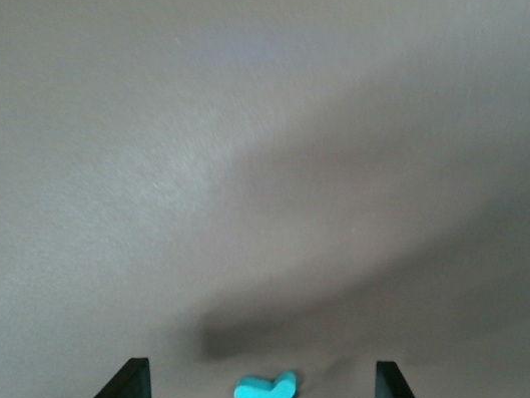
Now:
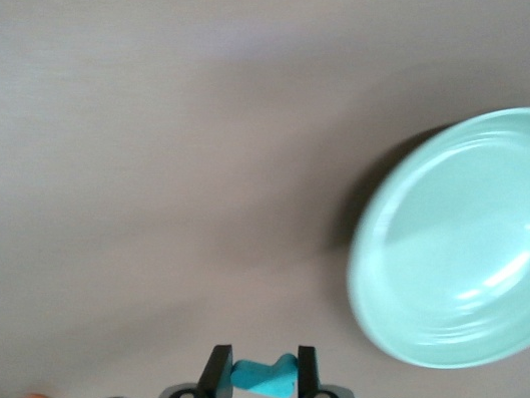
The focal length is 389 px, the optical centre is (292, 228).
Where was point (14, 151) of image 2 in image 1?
[221, 134]
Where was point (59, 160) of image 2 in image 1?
[278, 139]
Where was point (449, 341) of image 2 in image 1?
out of view
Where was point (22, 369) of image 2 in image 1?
out of view
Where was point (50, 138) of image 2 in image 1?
[268, 108]
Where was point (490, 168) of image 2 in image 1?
out of view
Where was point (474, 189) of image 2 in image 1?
out of view
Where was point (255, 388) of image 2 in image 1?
moved
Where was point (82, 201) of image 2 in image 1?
[307, 198]
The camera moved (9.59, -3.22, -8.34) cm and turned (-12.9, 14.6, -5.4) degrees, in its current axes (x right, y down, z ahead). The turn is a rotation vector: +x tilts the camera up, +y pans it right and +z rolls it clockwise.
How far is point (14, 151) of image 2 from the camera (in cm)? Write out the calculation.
Match in image 1: (221, 134)
Lens distortion: small
Corrected for the turn = (221, 134) rotated by (12.9, -14.6, 5.4) degrees = (114, 8)
Parallax in y = 8 - 151 = -143 px
Pixels from centre = 8 - 228 = -220 px
Depth = (focal length * move down - pixels from centre * move ahead) / parallax = (389 * (-3.22) - (-220) * (-8.34)) / (-143) = (-1252.58 - 1834.8) / (-143) = -3087.38 / (-143) = 21.6 cm
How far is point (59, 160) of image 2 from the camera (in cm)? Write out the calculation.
Match in image 1: (278, 139)
Lens distortion: small
Corrected for the turn = (278, 139) rotated by (12.9, -14.6, 5.4) degrees = (184, 27)
Parallax in y = 27 - 160 = -133 px
Pixels from centre = 27 - 228 = -201 px
Depth = (focal length * move down - pixels from centre * move ahead) / parallax = (389 * (-3.22) - (-201) * (-8.34)) / (-133) = (-1252.58 - 1676.34) / (-133) = -2928.92 / (-133) = 22.0 cm
